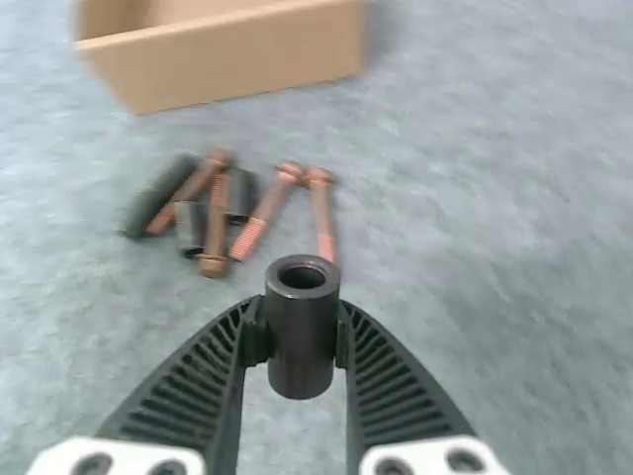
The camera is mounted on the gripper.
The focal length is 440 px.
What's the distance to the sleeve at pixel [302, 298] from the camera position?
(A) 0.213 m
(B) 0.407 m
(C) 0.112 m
(C)
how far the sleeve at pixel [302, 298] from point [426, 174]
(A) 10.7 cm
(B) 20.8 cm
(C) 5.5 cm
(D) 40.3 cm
(B)
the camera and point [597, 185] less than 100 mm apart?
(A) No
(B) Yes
(A)
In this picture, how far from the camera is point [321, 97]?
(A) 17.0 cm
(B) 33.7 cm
(B)
